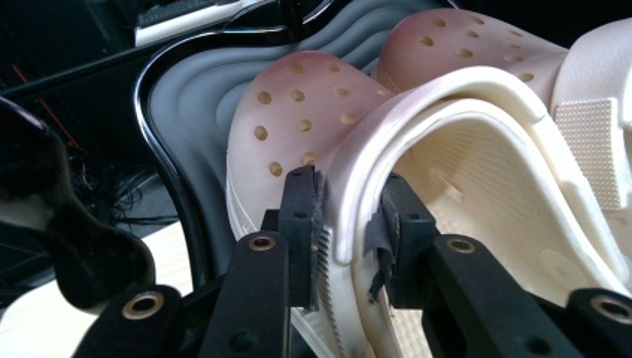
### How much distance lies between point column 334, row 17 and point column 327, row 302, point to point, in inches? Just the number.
10.4

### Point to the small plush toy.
small plush toy not found

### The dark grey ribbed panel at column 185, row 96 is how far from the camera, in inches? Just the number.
9.7

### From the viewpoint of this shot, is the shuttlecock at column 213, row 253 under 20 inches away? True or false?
not in view

